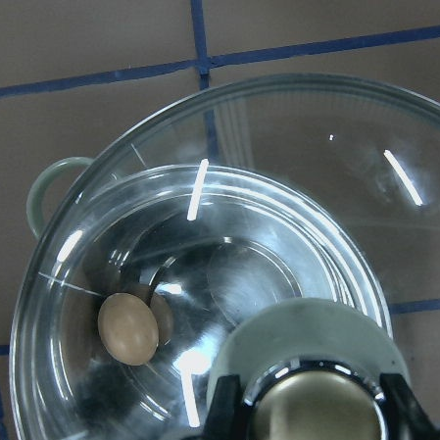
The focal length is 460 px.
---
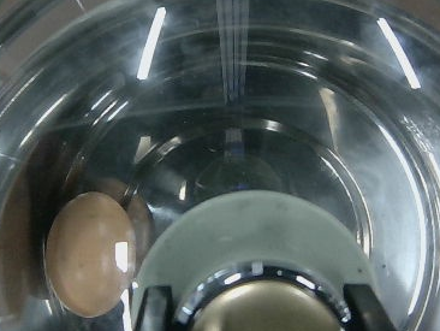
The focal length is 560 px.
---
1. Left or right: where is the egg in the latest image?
Left.
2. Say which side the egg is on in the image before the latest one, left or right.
Left.
